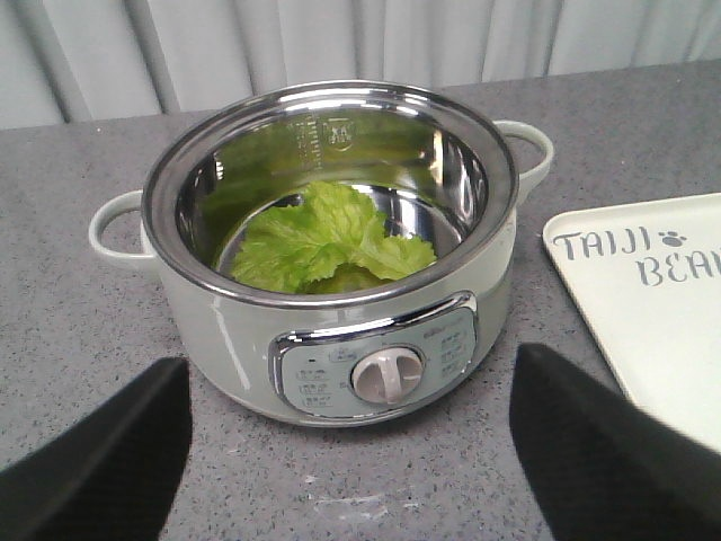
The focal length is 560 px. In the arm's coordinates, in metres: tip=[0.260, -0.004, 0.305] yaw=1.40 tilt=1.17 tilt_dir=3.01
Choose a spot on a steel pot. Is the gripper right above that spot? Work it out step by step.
Steel pot: at (358, 357)
Where the gripper would land: below the image
Error right in the image ≈ -0.003 m
Error up in the image ≈ 0.101 m
Image right, in the arm's axes = (cos(yaw), sin(yaw)) = (cos(1.40), sin(1.40)) = (0.170, 0.985)
Image up, in the arm's axes = (-sin(yaw), cos(yaw)) = (-0.985, 0.170)
Move = error right * image right + error up * image up = -0.003 * (0.170, 0.985) + 0.101 * (-0.985, 0.170) = (-0.100, 0.014) m
Target = tip + move = (0.260, -0.004) + (-0.100, 0.014) = (0.160, 0.010) m
Length of the move = sqrt((-0.100)^2 + 0.014^2) = 0.101 m
Lined up (within 0.02 m)? 0.101 >= 0.02, so no
